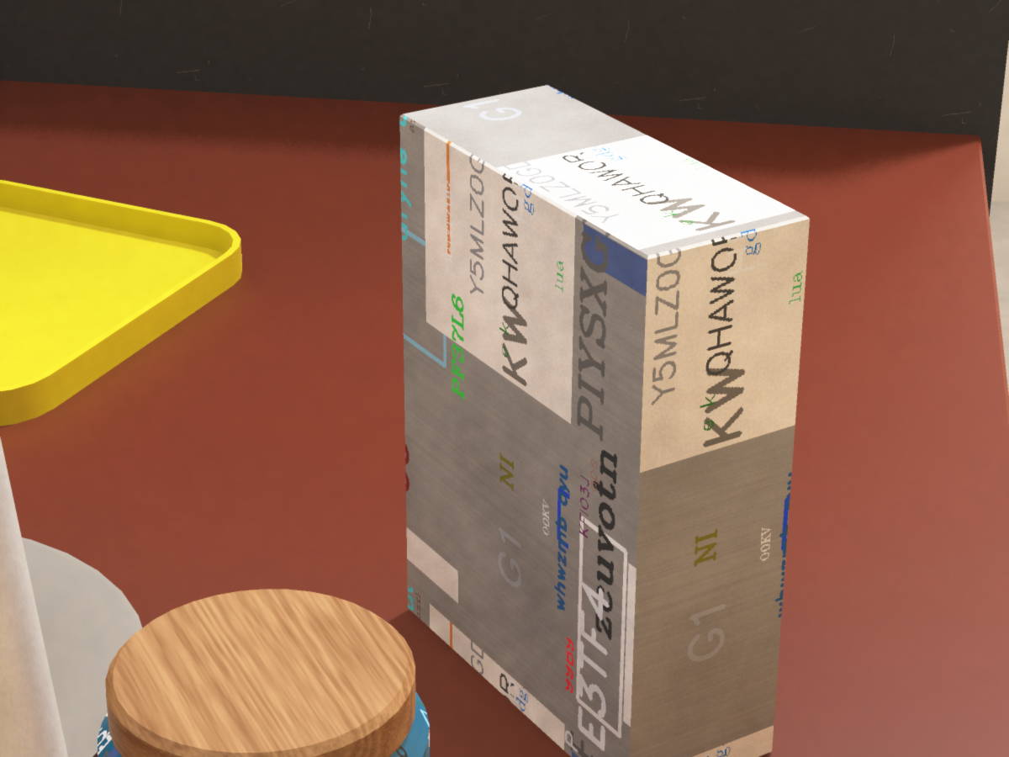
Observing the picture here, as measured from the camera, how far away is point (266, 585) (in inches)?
33.68

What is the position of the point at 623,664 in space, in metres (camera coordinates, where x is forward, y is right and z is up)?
(0.710, 0.038, -0.092)

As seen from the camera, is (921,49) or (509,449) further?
(921,49)

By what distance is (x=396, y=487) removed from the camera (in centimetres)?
92.6

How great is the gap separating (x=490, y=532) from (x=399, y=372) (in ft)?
0.873

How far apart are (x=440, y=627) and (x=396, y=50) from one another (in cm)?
60.3

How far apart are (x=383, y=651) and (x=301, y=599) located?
0.112ft

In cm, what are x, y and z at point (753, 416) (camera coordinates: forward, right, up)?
(69.2, 7.8, -1.2)

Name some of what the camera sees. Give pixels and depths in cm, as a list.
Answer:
- box (599, 422): 68.8 cm

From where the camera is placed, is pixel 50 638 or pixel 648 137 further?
pixel 50 638

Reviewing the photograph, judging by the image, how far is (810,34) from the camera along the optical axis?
4.273 ft

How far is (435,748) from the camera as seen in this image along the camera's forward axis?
76.1cm

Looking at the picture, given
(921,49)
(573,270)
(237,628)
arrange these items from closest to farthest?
(237,628) → (573,270) → (921,49)

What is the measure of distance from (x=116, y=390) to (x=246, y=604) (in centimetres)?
43.3

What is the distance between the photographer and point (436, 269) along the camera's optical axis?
0.756 meters

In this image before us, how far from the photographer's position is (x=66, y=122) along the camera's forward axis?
1.326m

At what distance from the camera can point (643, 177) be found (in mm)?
701

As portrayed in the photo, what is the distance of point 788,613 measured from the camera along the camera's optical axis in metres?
0.839
